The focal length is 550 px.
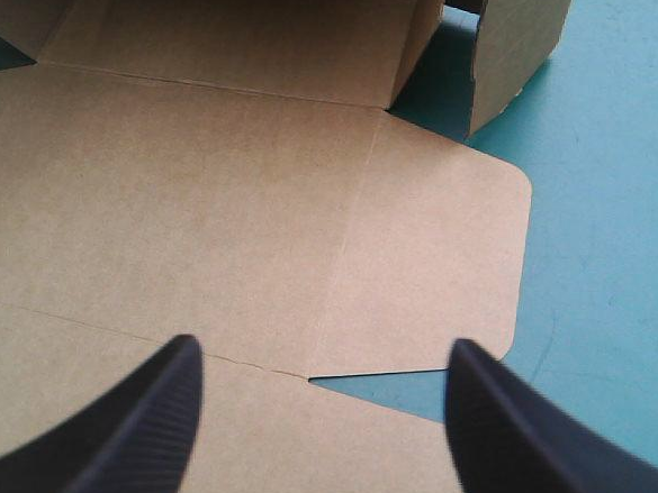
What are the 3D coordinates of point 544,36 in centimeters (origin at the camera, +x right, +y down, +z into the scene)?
(12.4, -12.1, 32.2)

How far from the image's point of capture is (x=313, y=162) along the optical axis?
13.80 inches

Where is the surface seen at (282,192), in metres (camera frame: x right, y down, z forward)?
(-0.029, -0.034, 0.343)

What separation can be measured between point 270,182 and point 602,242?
19.3 cm

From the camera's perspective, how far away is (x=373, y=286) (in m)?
0.312

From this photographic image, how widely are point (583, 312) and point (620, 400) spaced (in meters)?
0.045

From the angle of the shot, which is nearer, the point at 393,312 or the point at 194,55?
the point at 393,312

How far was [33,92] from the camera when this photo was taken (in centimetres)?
40.1

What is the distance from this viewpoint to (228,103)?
0.378 m

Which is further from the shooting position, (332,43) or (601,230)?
(332,43)

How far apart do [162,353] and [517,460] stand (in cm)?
6.5

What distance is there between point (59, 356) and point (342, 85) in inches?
9.54

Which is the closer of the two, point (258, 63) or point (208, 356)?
point (208, 356)

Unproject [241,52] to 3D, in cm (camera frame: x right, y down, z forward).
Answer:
(-6.3, -14.0, 39.6)

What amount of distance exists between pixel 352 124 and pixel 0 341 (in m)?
0.248

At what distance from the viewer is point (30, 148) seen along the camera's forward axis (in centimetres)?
37.8

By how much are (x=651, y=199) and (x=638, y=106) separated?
65mm

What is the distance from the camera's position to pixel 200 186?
351mm

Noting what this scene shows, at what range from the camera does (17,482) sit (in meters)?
0.067

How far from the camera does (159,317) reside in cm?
31.7

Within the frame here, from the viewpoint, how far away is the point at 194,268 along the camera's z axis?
328mm
